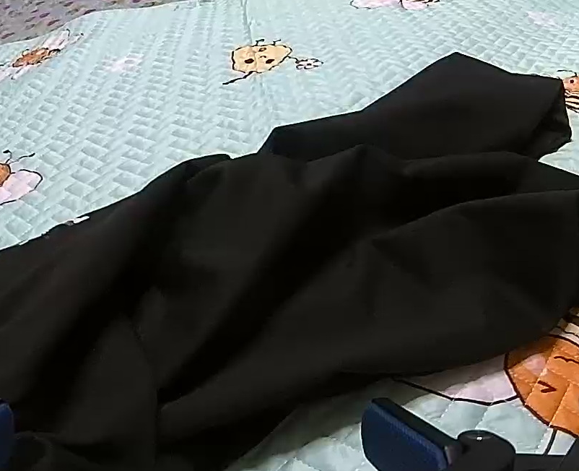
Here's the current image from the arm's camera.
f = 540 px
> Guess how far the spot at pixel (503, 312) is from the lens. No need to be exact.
It's roughly 257mm from the lens.
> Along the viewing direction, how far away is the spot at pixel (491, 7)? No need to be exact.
I'd estimate 740mm.
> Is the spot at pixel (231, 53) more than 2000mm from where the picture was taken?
no
